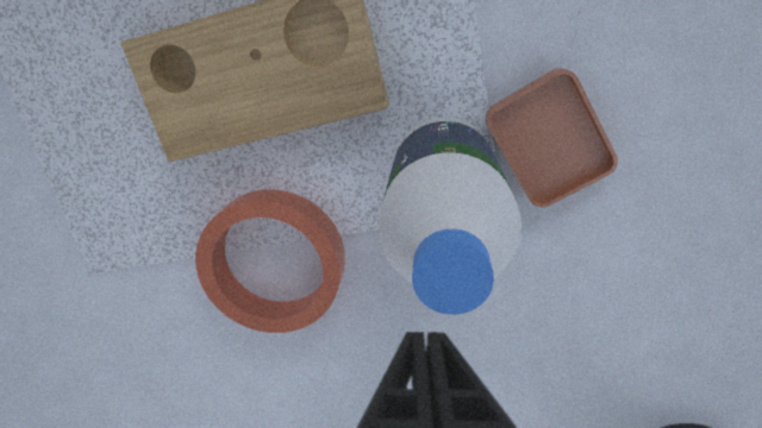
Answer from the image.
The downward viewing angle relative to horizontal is 69°.
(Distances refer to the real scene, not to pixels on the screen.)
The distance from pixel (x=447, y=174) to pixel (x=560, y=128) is 134 millimeters.
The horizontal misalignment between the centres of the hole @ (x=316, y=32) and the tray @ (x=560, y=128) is 154 millimeters.
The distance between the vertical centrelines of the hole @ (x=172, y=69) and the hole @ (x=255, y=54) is 52 millimeters.
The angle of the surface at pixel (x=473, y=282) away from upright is 90°.
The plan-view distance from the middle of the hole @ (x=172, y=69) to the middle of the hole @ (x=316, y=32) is 90 millimeters.
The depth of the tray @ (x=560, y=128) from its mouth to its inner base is 9 millimeters.
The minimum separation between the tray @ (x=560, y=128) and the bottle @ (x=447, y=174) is 4 millimeters.
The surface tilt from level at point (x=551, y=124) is 0°.
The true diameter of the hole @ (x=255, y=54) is 7 millimeters.
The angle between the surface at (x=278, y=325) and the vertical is 88°.
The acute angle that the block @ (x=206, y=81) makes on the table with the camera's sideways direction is 14°.
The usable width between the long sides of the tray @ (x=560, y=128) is 52 millimeters.
